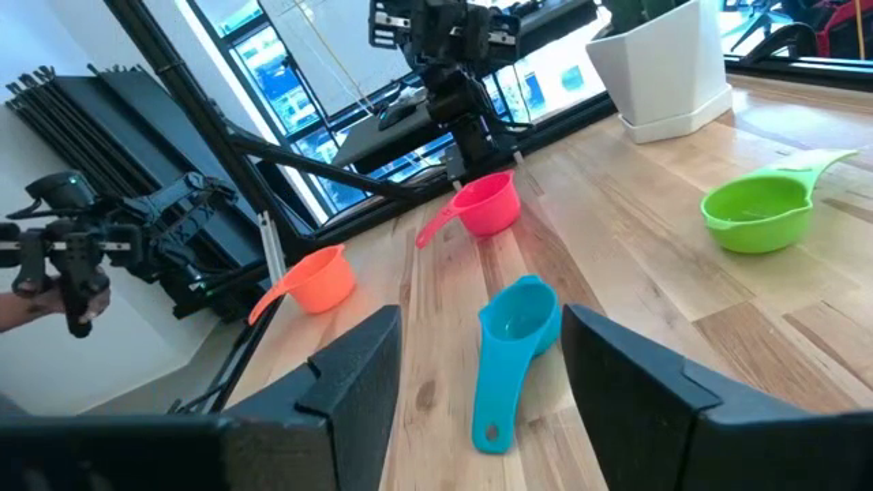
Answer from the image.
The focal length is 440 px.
Query: Should a hand pushing the blue cup at <520, 318> toward the gripper rest on its left side, camera's view?
Result: No
Query: In a Cartesian frame with y pointing up over the image, would subtracting the y of the blue cup at <520, 318> from the y of the red cup at <486, 205> give a negative or positive number?
Result: Positive
